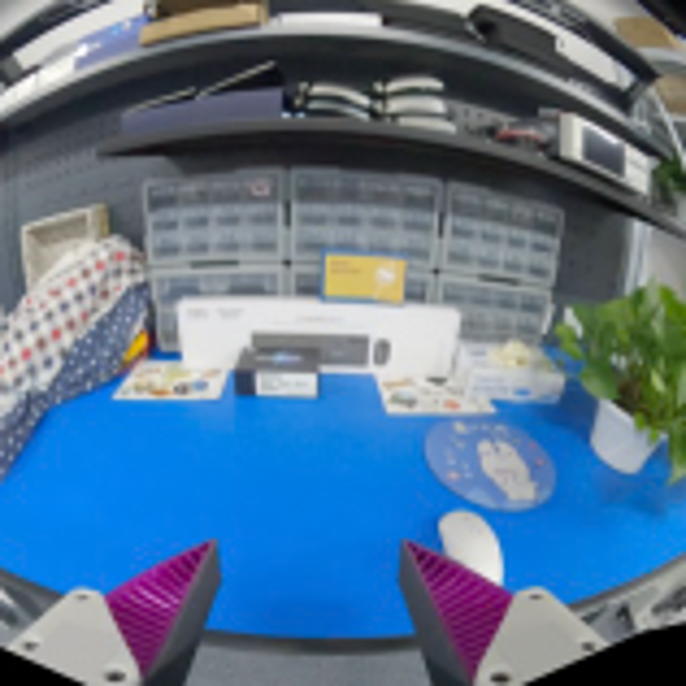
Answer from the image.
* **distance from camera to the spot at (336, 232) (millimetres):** 696
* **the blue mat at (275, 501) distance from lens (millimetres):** 424
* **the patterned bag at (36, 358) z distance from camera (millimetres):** 522
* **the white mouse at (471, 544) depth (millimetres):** 341
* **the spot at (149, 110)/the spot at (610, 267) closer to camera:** spot at (149, 110)
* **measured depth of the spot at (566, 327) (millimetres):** 539
